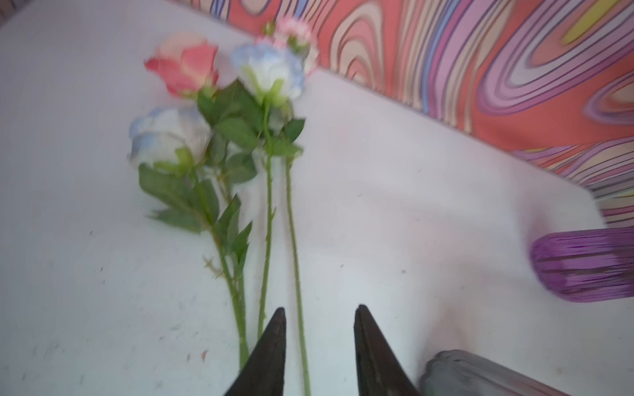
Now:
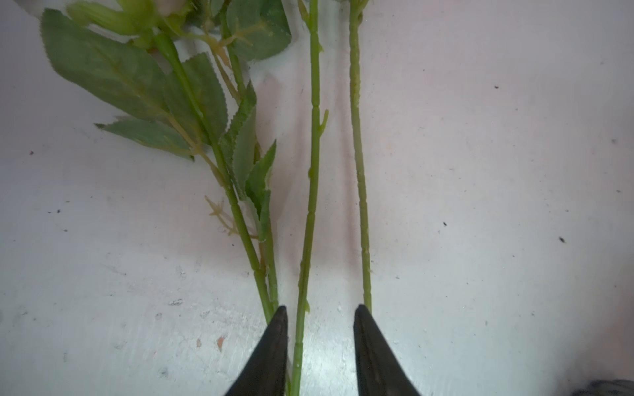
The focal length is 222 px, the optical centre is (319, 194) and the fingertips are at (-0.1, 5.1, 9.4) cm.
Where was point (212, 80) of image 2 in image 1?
[212, 192]
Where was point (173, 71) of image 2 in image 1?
[194, 188]
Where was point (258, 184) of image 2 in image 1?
[240, 244]
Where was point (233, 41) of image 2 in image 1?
[228, 175]
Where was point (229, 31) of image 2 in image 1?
[226, 170]
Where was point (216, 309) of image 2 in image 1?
[203, 330]
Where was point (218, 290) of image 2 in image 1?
[205, 316]
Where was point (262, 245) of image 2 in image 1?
[239, 282]
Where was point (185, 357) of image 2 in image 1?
[177, 369]
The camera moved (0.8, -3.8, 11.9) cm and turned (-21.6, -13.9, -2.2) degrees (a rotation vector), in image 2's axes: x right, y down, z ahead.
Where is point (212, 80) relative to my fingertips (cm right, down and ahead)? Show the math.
In image 1: (212, 192)
Lens distortion: small
With the camera's turn undone = (212, 192) rotated by (21.6, 13.9, 2.2) degrees = (269, 104)
Parallax in x = 269 − 212 = 57 px
Pixels from centre = 269 − 319 = -50 px
Depth = (focal length × move right − pixels from centre × move ahead) / parallax = (222 × 0.8 − (-50) × 11.9) / 57 = (177.6 − (-595)) / 57 = 772.6 / 57 = 13.6 cm
Right of the camera ≈ -6.5 cm
Down from the camera ≈ -6.6 cm
Offset = (right, down, depth) − fingertips = (-6.5, -6.6, 13.6) − (-0.1, 5.1, 9.4) = (-6.4, -11.7, 4.2) cm
If I closed now, would that point be between the fingertips? no
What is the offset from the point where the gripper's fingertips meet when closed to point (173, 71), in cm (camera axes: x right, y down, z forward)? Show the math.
In image 1: (194, 188)
Lens distortion: small
With the camera's turn undone = (194, 188) rotated by (21.6, 13.9, 2.2) degrees = (253, 100)
Parallax in x = 253 − 173 = 80 px
Pixels from centre = 253 − 319 = -66 px
Depth = (focal length × move right − pixels from centre × move ahead) / parallax = (222 × 0.8 − (-66) × 11.9) / 80 = (177.6 − (-785.4)) / 80 = 963 / 80 = 12.0 cm
Right of the camera ≈ -7.9 cm
Down from the camera ≈ -6.2 cm
Offset = (right, down, depth) − fingertips = (-7.9, -6.2, 12.0) − (-0.1, 5.1, 9.4) = (-7.8, -11.3, 2.6) cm
If I closed now, would that point be between the fingertips? no
